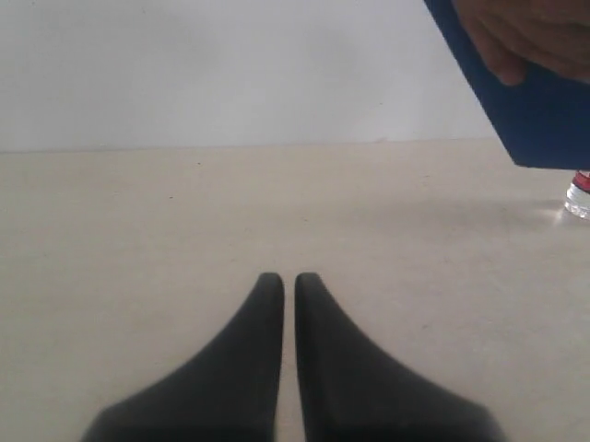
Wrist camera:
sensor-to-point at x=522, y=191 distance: 0.644 metres
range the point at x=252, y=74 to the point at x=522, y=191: 0.411 metres
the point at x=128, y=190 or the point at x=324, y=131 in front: the point at x=128, y=190
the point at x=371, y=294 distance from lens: 0.424 metres
